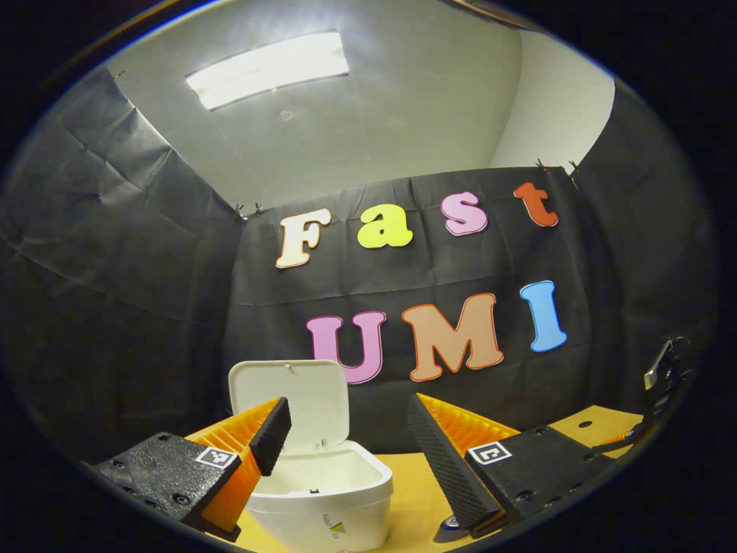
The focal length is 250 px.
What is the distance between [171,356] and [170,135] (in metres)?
2.791

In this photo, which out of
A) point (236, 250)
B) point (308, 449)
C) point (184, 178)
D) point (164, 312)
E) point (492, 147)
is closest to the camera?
point (308, 449)

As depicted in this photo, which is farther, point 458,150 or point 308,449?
point 458,150

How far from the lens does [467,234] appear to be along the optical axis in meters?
0.973

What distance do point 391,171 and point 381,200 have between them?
148.0 cm

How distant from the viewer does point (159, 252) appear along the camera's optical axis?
0.612 metres

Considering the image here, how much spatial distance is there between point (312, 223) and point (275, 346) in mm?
707

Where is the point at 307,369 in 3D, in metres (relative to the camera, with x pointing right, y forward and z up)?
(-0.094, 0.348, -0.166)

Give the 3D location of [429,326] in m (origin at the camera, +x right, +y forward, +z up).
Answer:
(0.229, 0.867, -0.207)

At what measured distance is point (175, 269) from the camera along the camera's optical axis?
2.284 ft

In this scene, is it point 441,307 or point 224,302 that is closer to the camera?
point 441,307

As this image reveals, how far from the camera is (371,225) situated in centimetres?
110.6

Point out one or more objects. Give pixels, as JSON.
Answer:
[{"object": "garbage bin", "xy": [325, 499]}]

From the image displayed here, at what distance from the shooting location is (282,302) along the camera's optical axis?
3.407ft

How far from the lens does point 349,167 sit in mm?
2327

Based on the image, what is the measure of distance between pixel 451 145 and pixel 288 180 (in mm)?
1802

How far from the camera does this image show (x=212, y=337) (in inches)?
34.32

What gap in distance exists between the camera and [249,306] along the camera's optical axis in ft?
3.462
